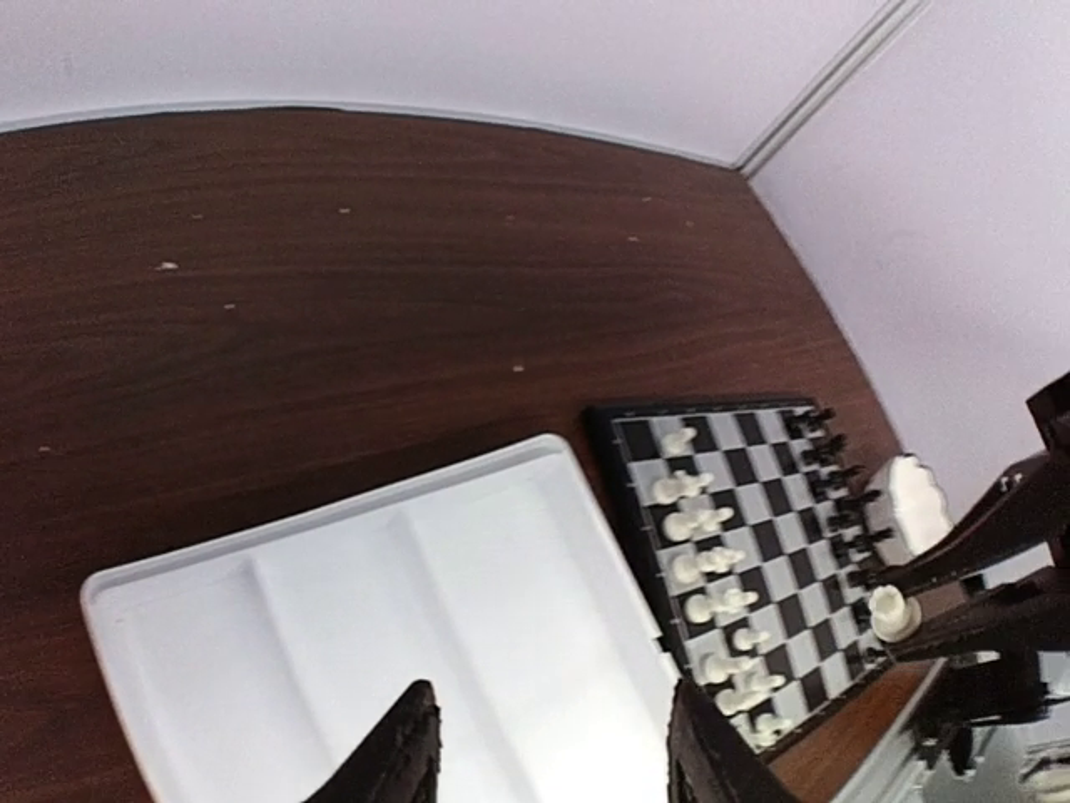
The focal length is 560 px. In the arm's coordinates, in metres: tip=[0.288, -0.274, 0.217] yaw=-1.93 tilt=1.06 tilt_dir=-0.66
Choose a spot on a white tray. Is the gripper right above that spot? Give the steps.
White tray: at (258, 648)
Going straight down, the gripper lands at: (367, 712)
Gap right in the picture ≈ -0.059 m
Gap up in the picture ≈ 0.024 m
Picture right, in the arm's axes = (cos(yaw), sin(yaw)) = (cos(-1.93), sin(-1.93)) = (-0.352, -0.936)
Picture up, in the arm's axes = (-sin(yaw), cos(yaw)) = (0.936, -0.352)
Move = gap right × picture right + gap up × picture up = -0.059 × (-0.352, -0.936) + 0.024 × (0.936, -0.352) = (0.043, 0.047) m
New position = tip + move = (0.288, -0.274) + (0.043, 0.047) = (0.331, -0.227) m
Distance to move = √(0.043² + 0.047²) = 0.064 m
Lined up (within 0.02 m)? 0.064 ≥ 0.02, so no
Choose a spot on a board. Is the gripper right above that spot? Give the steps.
Board: at (823, 648)
Going straight down, the gripper lands at: (367, 712)
Gap right in the picture ≈ 0.339 m
Gap up in the picture ≈ 0.047 m
Picture right, in the arm's axes = (cos(yaw), sin(yaw)) = (cos(-1.93), sin(-1.93)) = (-0.352, -0.936)
Picture up, in the arm's axes = (-sin(yaw), cos(yaw)) = (0.936, -0.352)
Move = gap right × picture right + gap up × picture up = 0.339 × (-0.352, -0.936) + 0.047 × (0.936, -0.352) = (-0.075, -0.334) m
New position = tip + move = (0.288, -0.274) + (-0.075, -0.334) = (0.213, -0.608) m
Distance to move = √((-0.075)² + (-0.334)²) = 0.342 m
Lined up (within 0.02 m)? 0.342 ≥ 0.02, so no
